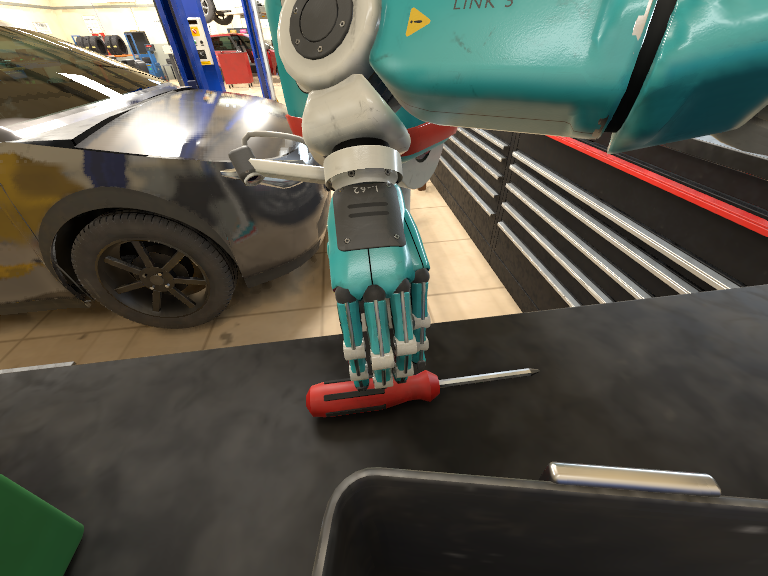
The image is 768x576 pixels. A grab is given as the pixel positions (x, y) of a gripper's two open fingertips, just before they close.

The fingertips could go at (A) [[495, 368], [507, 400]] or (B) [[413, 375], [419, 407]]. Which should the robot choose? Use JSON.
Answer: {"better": "A", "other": "misses"}

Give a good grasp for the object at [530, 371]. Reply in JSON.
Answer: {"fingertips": [[481, 371], [494, 400]]}

